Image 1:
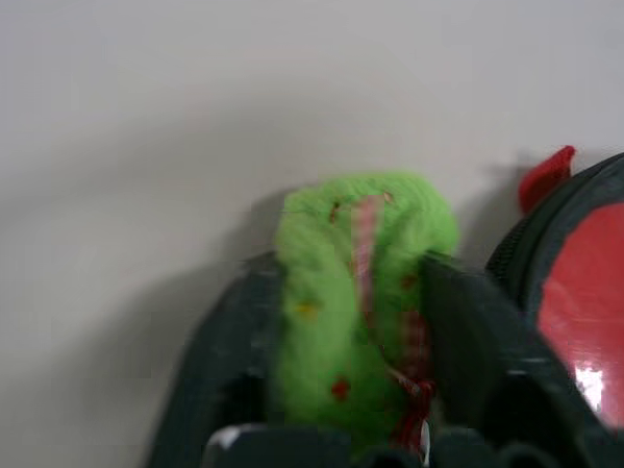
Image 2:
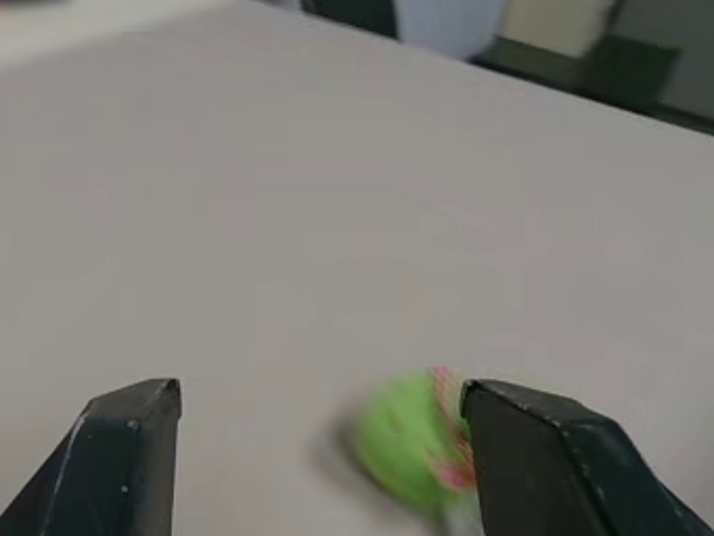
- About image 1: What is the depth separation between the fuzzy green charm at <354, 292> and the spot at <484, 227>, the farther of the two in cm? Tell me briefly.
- Around 3.3 centimeters, I think.
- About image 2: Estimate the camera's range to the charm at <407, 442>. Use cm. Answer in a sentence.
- The depth is 25.8 centimeters.
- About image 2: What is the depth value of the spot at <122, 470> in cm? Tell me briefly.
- 7.0 centimeters.
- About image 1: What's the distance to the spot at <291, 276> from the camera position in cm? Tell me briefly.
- 8.9 centimeters, roughly.
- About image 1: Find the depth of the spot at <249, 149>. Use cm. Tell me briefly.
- 12.3 centimeters from the camera.
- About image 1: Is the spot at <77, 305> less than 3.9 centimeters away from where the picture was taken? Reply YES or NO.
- NO
